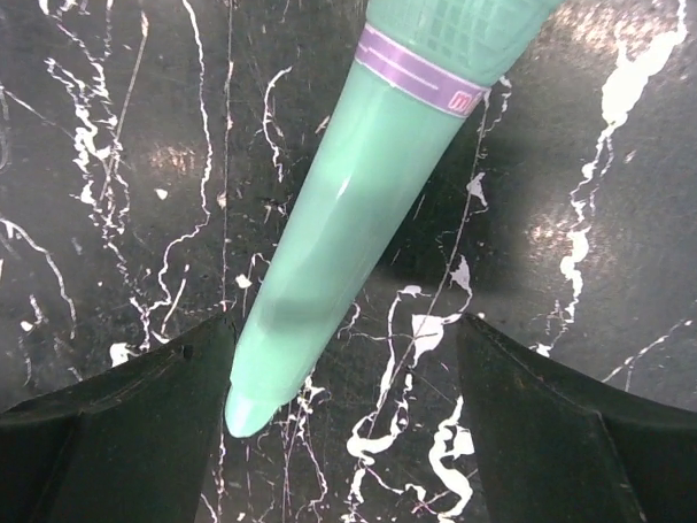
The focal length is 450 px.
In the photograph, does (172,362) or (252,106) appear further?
(252,106)

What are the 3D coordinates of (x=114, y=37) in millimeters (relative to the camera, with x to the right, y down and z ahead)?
(-84, -80, 160)

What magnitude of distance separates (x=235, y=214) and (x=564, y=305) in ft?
0.43

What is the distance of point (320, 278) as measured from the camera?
14.4cm

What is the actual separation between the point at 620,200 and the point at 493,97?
5.4cm

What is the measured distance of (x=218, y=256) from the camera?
19.1 cm

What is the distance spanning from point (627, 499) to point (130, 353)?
0.741 ft

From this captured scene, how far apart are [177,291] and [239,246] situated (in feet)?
0.14

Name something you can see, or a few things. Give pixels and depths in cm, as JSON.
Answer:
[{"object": "teal microphone", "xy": [347, 204], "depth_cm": 13.2}]

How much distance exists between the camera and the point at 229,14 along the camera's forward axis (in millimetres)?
148

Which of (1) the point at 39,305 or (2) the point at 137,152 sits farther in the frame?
(1) the point at 39,305

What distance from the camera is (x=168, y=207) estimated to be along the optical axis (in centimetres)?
18.6

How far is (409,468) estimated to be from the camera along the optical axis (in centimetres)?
22.1

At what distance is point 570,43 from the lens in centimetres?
13.1

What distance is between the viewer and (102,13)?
157mm

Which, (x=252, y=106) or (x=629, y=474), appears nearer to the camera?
(x=629, y=474)

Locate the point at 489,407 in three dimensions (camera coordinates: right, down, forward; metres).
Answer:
(0.035, 0.036, 0.111)

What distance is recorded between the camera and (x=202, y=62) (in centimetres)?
15.7
